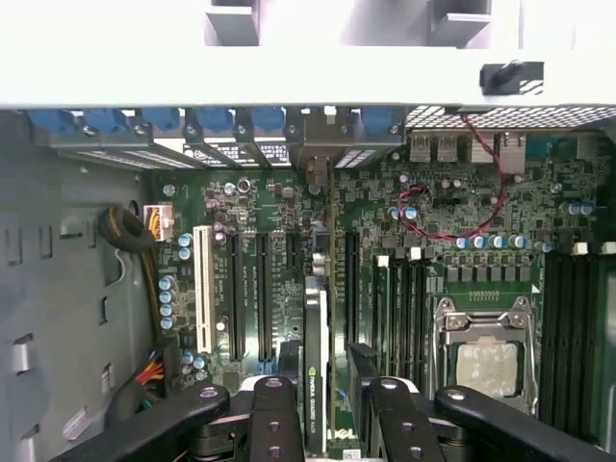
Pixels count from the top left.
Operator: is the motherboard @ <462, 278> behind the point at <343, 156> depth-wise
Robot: yes
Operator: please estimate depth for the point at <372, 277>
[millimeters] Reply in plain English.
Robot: The point at <372, 277> is at a depth of 266 mm.
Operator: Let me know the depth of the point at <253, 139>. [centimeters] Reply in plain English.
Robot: The distance between the lens and the point at <253, 139> is 15 cm.
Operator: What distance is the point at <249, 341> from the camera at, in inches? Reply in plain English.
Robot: The point at <249, 341> lies at roughly 11 in from the camera.
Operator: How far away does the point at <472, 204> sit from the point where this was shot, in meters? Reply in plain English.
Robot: Looking through the camera, the point at <472, 204> is about 0.26 m away.
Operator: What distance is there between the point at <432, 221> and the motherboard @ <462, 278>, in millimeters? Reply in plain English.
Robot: The vector from the point at <432, 221> to the motherboard @ <462, 278> has a length of 44 mm.
